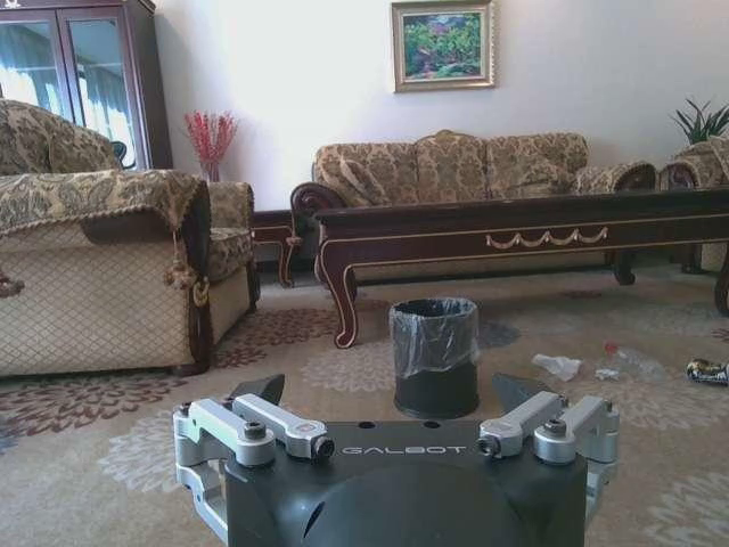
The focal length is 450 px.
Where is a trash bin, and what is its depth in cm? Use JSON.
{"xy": [434, 331], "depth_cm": 106.2}
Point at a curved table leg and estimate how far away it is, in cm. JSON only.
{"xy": [623, 279], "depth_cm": 242.0}
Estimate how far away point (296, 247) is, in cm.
292.3
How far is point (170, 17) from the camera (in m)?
3.360
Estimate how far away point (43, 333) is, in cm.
140.7
